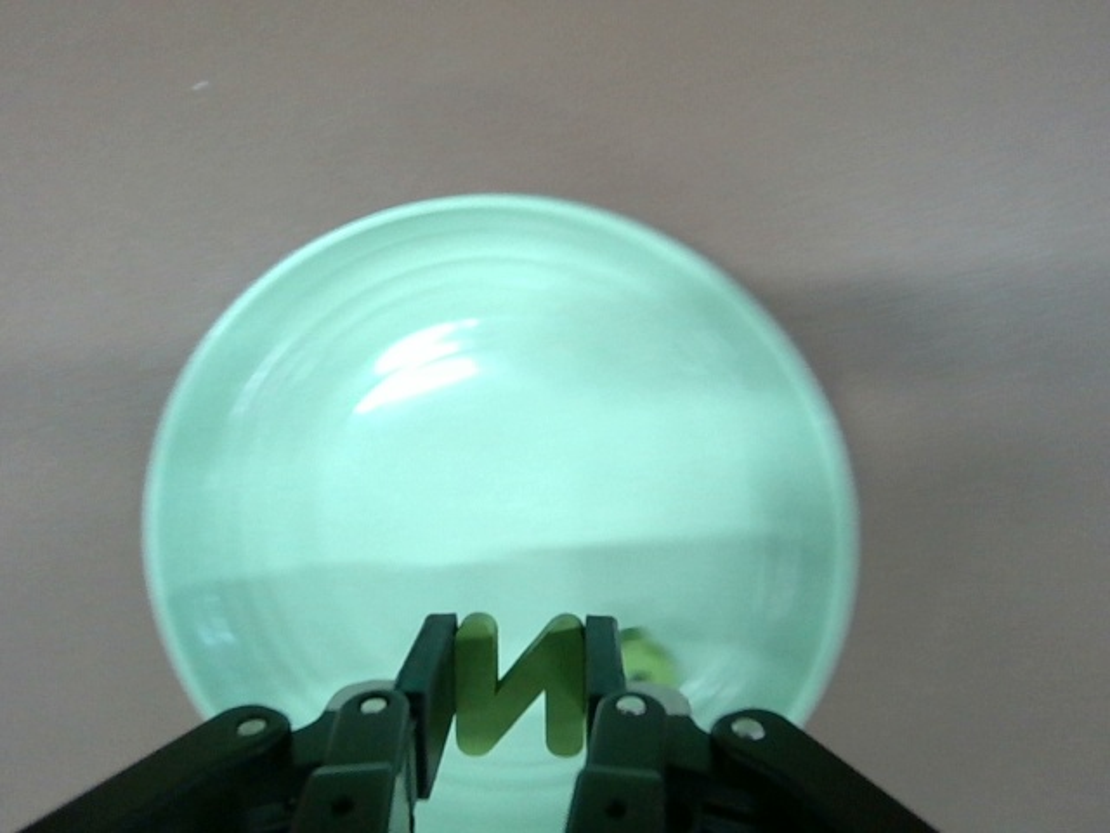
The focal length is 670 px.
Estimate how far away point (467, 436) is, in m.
0.209
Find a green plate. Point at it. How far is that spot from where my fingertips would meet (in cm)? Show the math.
Where the fingertips would meet: pixel (518, 678), depth ~ 16.4 cm
Green plate: pixel (514, 408), depth ~ 20.7 cm
Ahead = object depth - fingertip depth = 20.7 - 16.4 = 4.3 cm
Right of the fingertips ~ -0.4 cm
Down from the fingertips ~ -6.7 cm
Distance = sqrt(ahead**2 + right**2 + down**2) = sqrt(4.3**2 + (-0.4)**2 + (-6.7)**2) = 8.0 cm
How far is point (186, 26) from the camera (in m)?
0.198
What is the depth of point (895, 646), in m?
0.218
